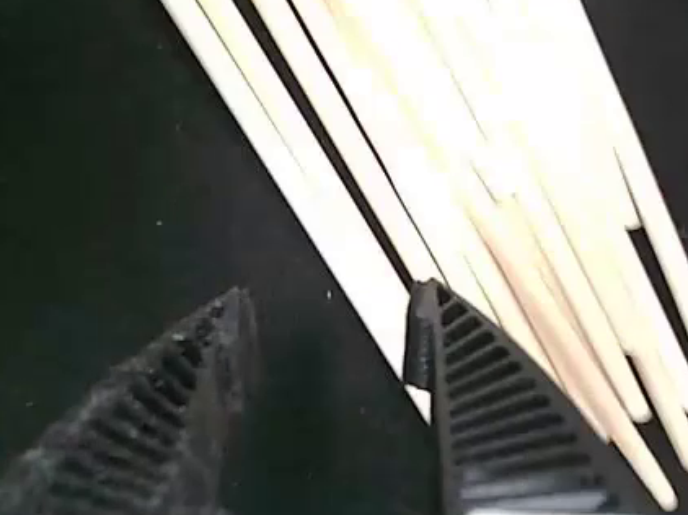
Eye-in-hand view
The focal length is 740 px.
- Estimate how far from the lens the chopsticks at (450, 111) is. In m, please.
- approximately 0.153 m
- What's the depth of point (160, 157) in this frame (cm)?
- approximately 14.5 cm
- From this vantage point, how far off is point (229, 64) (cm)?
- approximately 14.3 cm
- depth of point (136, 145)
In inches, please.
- approximately 5.7 in
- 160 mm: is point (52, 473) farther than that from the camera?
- no
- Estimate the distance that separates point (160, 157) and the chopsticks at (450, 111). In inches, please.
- approximately 2.4 in
